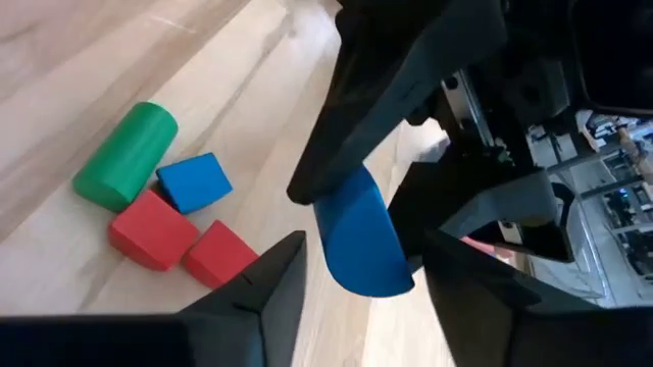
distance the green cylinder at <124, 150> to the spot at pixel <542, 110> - 7.8 inches.
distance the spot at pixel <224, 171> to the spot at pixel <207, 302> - 7.6 inches.
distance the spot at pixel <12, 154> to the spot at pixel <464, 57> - 8.4 inches.
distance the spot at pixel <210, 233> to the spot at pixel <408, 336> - 8.3 inches.
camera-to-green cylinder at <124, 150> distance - 7.0 inches.
